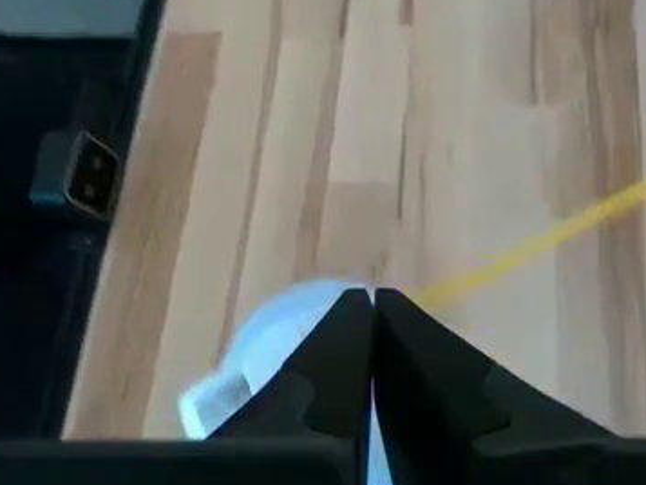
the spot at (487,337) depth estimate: 31 cm
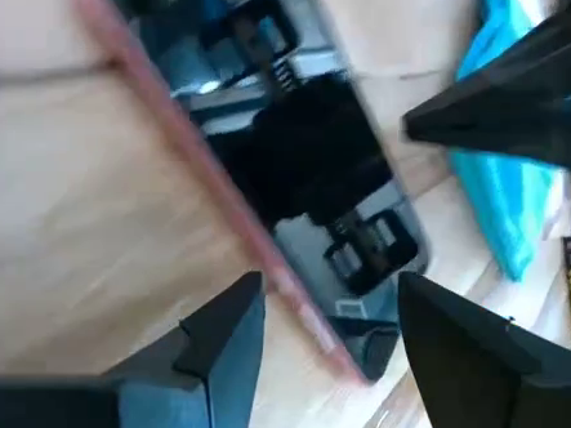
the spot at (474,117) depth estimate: 15 cm
